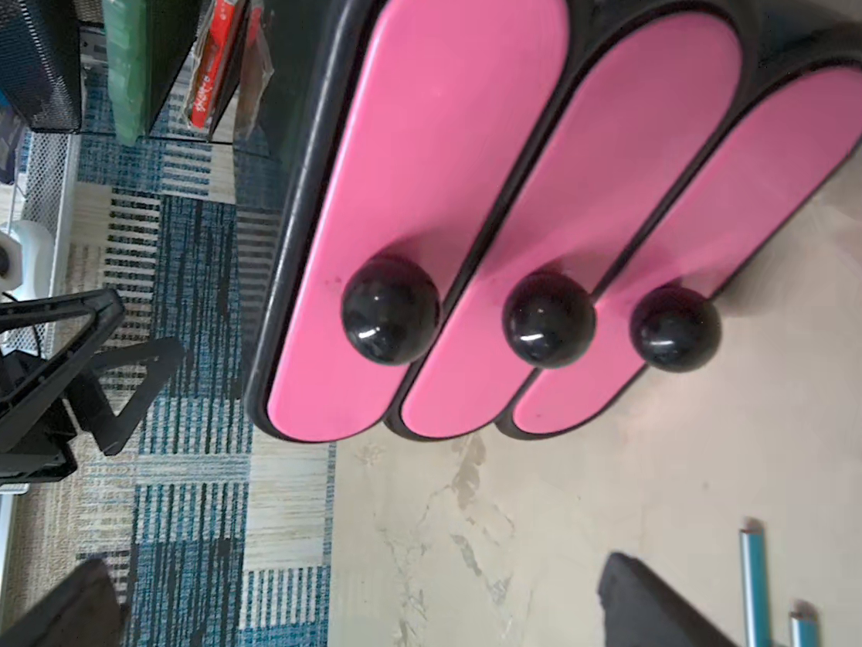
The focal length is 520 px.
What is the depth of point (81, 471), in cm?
65.5
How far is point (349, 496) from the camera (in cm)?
63.1
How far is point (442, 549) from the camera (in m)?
0.42
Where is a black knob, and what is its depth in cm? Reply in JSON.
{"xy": [548, 321], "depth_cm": 17.1}
